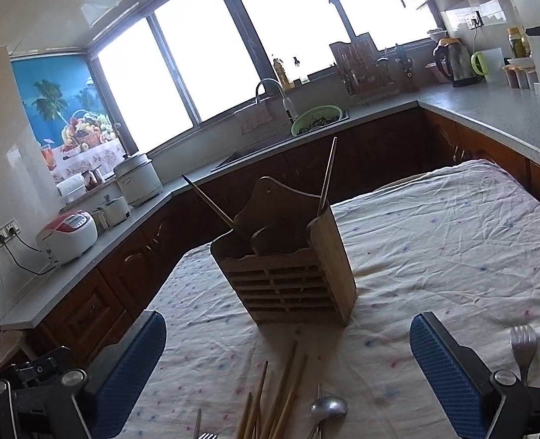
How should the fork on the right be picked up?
By the handle, not the tines
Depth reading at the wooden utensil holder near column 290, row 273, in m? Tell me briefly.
The wooden utensil holder near column 290, row 273 sits about 0.35 m away.
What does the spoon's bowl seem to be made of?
Shiny metal
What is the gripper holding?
The gripper is open and isn't holding anything.
